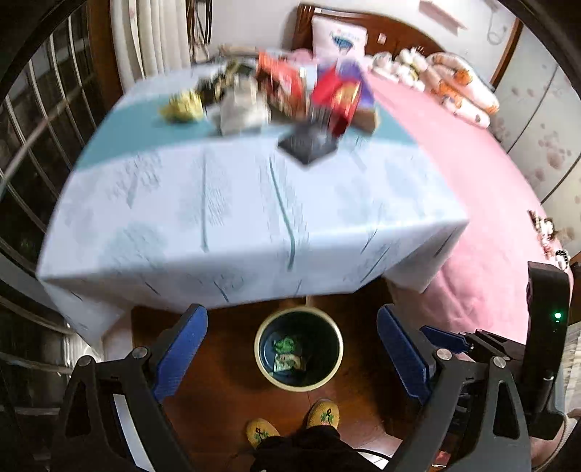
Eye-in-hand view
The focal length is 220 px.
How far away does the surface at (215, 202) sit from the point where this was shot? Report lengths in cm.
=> Approx. 22.9cm
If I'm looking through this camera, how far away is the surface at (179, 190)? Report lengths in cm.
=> Approx. 23.2cm
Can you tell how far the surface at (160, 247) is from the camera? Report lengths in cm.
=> Approx. 19.5cm
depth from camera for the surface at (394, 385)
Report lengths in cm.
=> Approx. 72.3cm
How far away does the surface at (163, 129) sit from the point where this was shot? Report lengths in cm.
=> Approx. 29.1cm
